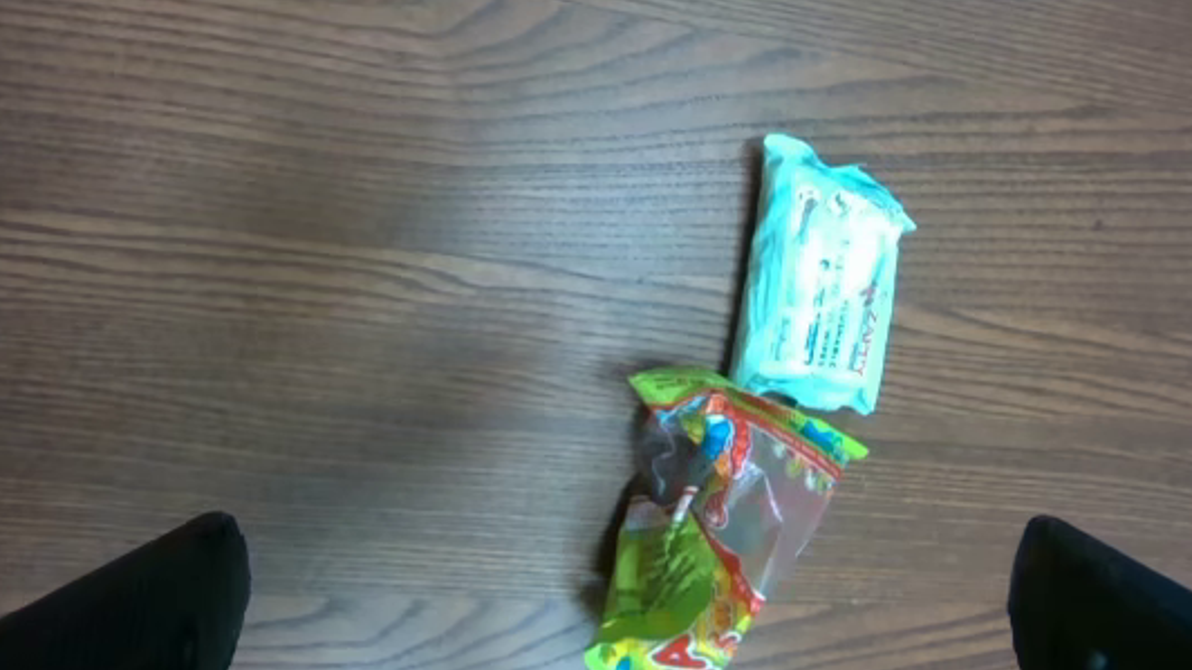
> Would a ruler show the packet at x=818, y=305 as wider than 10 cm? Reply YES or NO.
NO
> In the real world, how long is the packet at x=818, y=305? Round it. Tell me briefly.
Around 12 cm long.
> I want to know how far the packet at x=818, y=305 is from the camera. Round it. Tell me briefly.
34 cm or so.
